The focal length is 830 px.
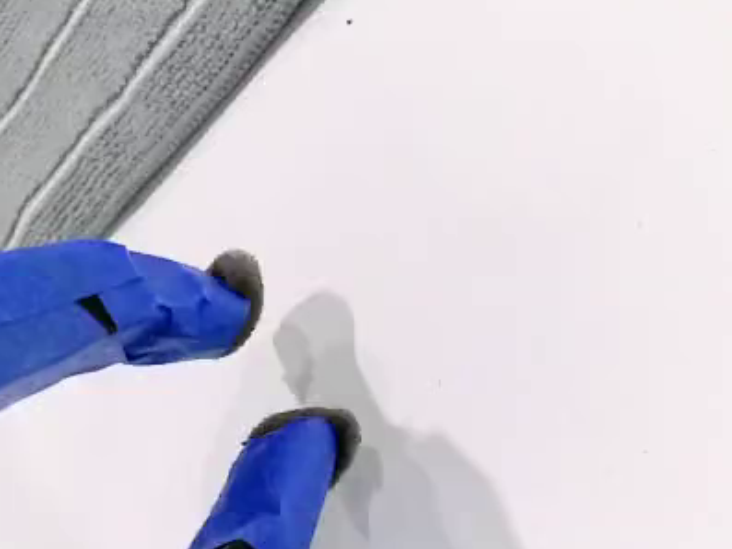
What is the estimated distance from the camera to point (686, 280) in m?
0.125

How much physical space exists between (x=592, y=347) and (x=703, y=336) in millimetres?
18

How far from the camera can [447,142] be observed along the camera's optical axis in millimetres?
158

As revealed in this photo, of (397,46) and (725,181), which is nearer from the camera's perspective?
(725,181)

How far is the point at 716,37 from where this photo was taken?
12.4 cm

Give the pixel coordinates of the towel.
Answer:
(54, 43)

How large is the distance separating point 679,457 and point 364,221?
0.252ft

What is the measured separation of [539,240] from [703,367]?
0.035 meters

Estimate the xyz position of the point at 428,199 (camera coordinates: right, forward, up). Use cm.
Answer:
(1.2, 16.0, 1.4)

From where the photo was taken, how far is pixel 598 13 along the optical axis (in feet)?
0.452

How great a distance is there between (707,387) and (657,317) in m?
0.013

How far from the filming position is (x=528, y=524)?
0.139 m

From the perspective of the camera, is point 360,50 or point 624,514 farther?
point 360,50

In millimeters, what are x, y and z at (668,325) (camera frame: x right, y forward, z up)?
(46, 126, -8)

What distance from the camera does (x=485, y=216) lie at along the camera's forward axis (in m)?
0.151

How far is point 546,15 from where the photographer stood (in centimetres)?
14.4

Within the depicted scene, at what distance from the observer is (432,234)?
0.159 m
